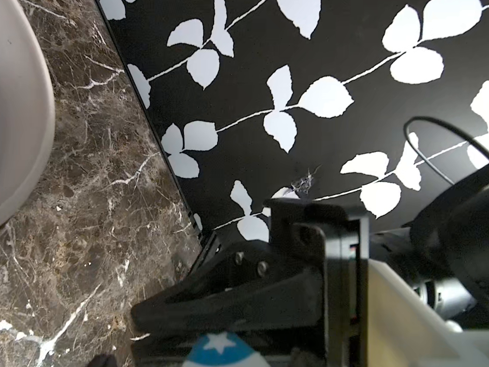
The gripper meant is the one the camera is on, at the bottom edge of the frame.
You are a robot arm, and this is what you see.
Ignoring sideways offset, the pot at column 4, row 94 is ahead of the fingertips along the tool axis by 14.4 cm.
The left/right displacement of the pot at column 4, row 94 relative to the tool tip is 13.3 cm to the left.
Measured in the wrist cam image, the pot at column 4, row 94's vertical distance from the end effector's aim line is 5.8 cm up.
